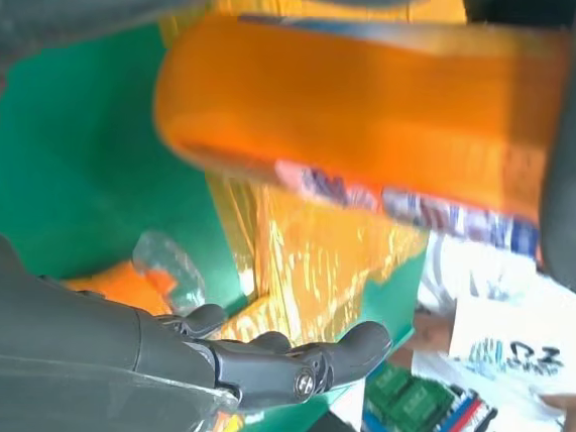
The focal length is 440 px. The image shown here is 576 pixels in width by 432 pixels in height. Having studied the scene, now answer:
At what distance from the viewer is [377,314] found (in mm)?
751

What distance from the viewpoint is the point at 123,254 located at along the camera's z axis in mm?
312

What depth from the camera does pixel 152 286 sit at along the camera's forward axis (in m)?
0.277

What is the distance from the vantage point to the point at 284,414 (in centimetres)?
67.8

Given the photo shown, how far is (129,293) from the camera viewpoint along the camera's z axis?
0.879 ft
